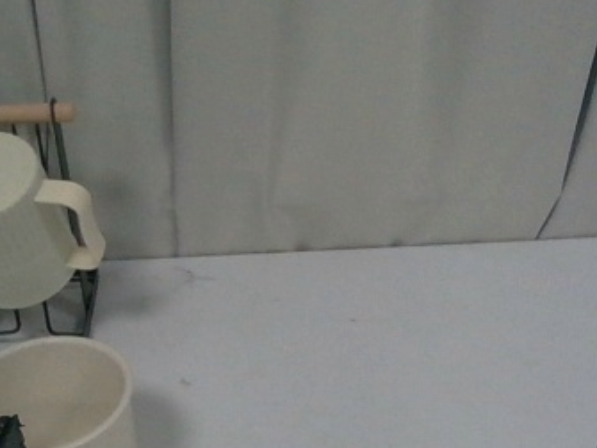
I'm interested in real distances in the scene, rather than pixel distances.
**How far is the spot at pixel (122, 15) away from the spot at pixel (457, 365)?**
13.9 inches

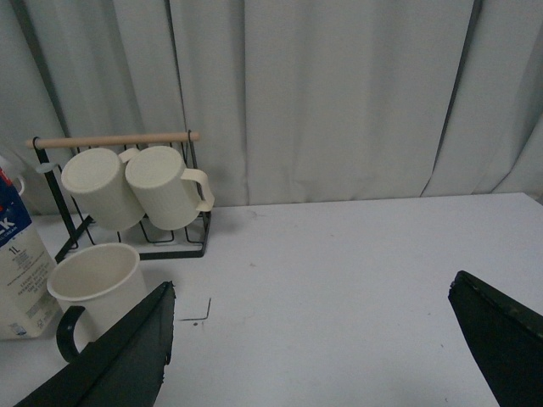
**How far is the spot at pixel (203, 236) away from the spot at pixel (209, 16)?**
12.9 inches

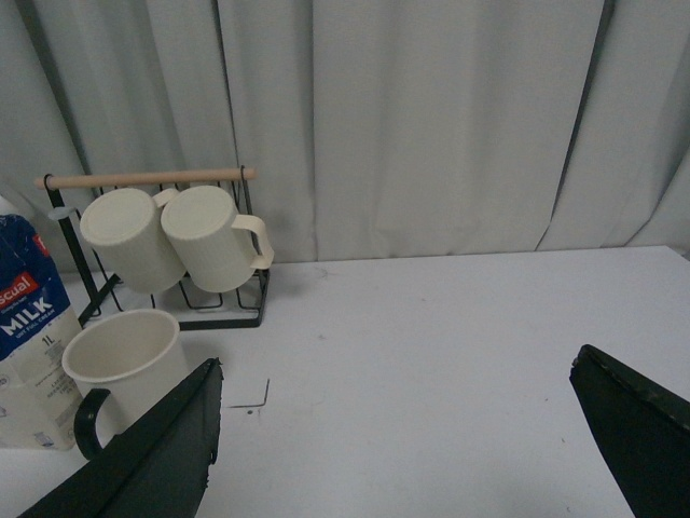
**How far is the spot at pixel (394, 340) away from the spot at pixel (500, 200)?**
10.3 inches

